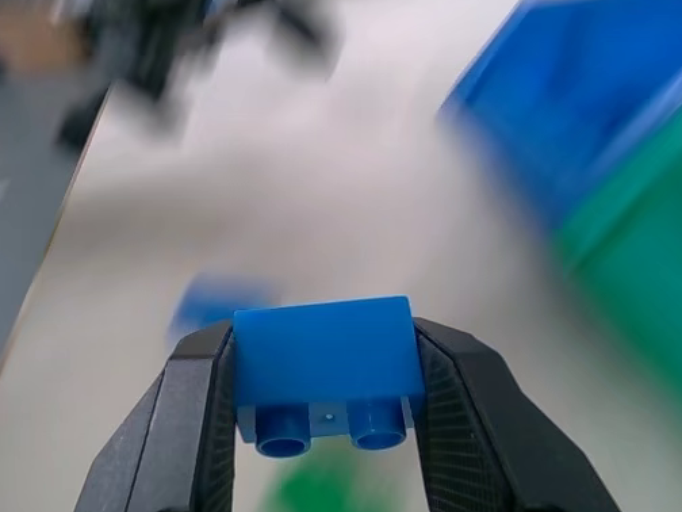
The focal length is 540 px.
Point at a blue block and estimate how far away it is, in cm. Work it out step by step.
Position in the image: (325, 365)
Edges: (322, 303), (333, 435)
Size in the image = sqrt((333 - 322)^2 + (435 - 303)^2) = 132 px
True size: about 2.4 cm
Depth = focal length * true size / size in the image = 540 * 2.4 / 132 = 9.8 cm
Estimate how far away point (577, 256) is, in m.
0.172
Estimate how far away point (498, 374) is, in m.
0.074
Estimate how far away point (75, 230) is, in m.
0.288
